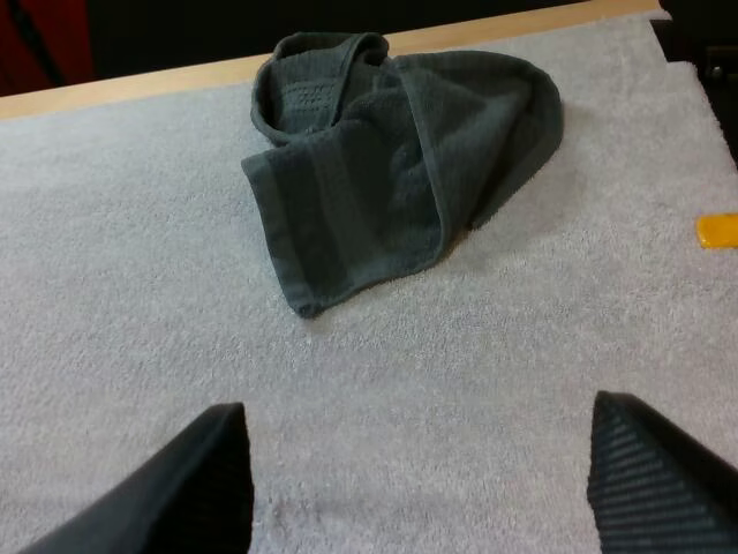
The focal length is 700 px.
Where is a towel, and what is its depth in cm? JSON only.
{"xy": [400, 152], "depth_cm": 51.0}
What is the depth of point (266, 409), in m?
0.420
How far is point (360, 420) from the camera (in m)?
0.400
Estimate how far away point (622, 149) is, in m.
0.520
